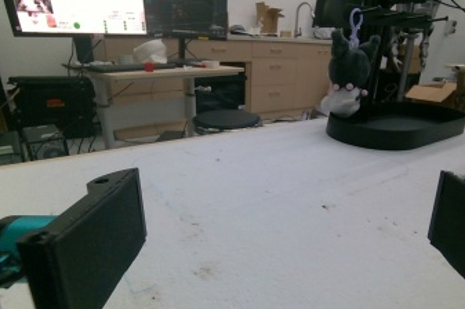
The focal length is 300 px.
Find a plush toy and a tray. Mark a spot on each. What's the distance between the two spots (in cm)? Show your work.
Plush toy: at (351, 62), depth ≈ 45.1 cm
Tray: at (385, 131), depth ≈ 41.6 cm
Difference across the image ≈ 11.4 cm
Depth difference = 45.1 − 41.6 = 3.5 cm
Distance = √(difference across the image² + depth difference²) = √(11.4² + 3.5²) = 11.9 cm
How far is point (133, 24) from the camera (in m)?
1.59
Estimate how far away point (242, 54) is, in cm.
266.1
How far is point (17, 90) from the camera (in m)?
2.16
